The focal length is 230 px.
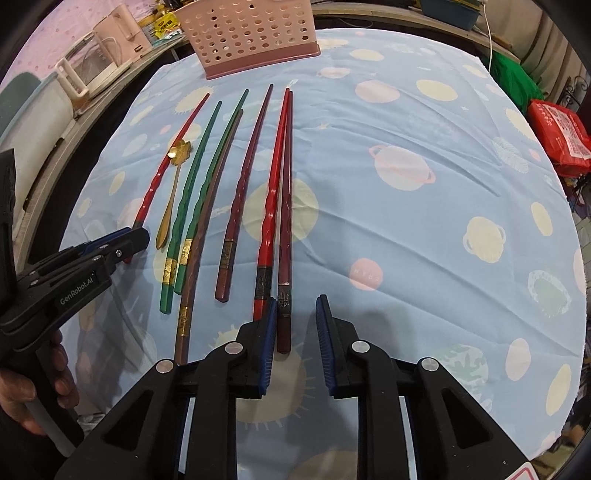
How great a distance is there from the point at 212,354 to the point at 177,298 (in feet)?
0.295

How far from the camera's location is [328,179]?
0.155 meters

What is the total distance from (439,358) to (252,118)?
25.0cm

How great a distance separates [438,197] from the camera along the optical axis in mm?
135

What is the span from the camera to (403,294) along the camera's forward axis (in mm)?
118

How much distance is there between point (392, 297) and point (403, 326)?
0.018 meters

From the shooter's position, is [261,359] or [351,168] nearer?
[261,359]

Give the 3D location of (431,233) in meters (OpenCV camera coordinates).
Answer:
(0.085, -0.009, 0.128)

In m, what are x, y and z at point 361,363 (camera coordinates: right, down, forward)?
(0.022, 0.040, 0.070)

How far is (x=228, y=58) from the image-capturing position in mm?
244

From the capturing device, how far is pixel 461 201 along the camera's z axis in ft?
0.429

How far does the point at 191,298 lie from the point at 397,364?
0.127m

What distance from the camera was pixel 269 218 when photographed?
14.9 centimetres

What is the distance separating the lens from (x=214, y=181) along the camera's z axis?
0.171m

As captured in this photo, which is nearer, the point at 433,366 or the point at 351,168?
the point at 433,366

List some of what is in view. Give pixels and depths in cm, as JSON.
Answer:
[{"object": "dark red chopstick", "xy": [285, 221], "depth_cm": 14.7}]

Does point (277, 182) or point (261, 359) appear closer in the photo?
point (261, 359)

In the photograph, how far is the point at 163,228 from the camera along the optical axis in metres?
0.166
